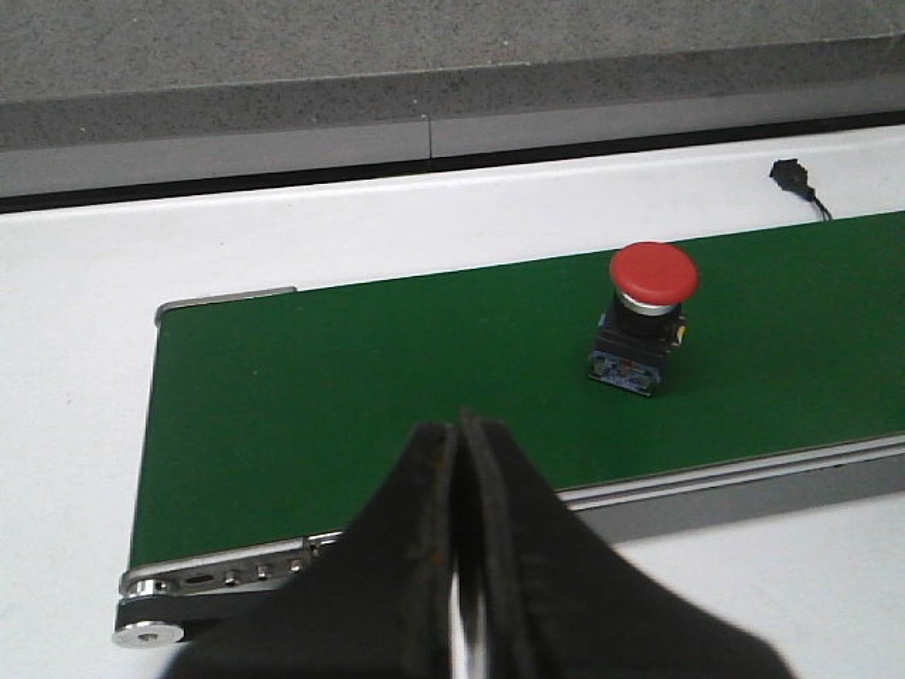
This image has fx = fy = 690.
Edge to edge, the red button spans 3.7 cm.
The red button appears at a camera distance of 31.0 cm.
